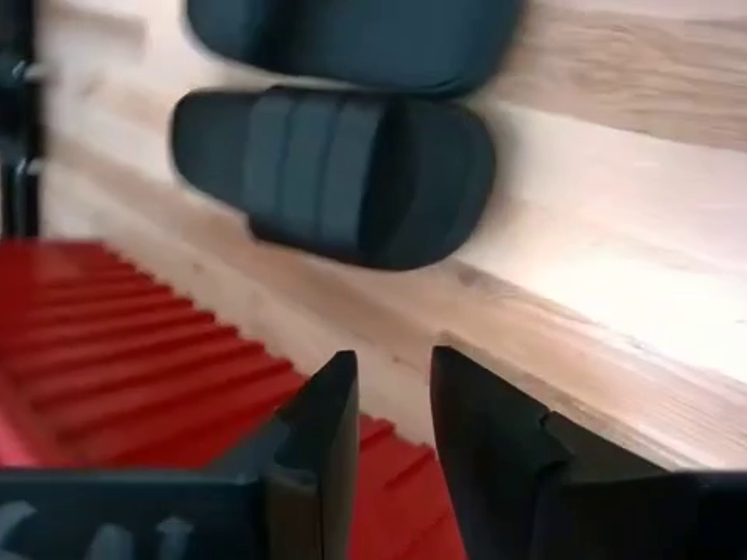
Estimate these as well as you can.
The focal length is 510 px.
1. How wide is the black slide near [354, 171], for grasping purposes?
4 inches.
